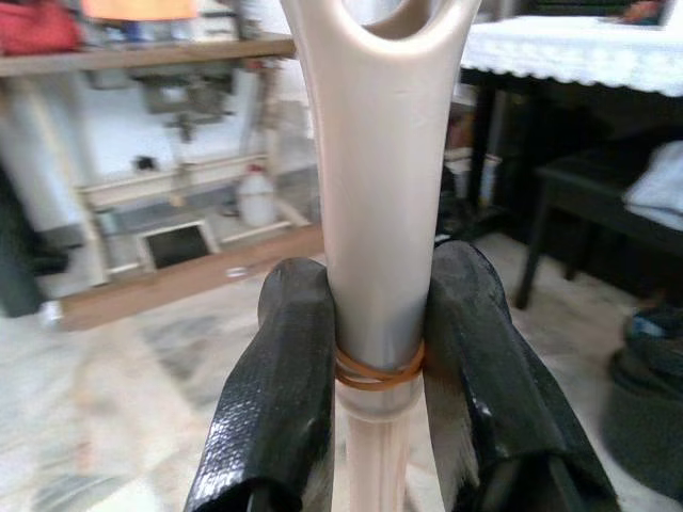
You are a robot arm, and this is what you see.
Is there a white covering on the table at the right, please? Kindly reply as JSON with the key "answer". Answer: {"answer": "yes"}
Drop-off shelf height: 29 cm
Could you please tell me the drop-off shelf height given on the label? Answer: It is 29 cm.
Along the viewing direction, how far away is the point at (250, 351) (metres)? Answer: 0.071 meters.
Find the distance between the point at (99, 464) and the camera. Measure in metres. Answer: 0.891 meters.
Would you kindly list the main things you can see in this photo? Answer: I can see a beige plastic object with a band around it, two black gripper fingers, a wooden workbench, a table with a white lacy cloth, a dark seat, a whitish jug and a tiled floor.
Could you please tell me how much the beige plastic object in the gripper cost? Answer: I'm sorry, but its price can't be told from the photo.
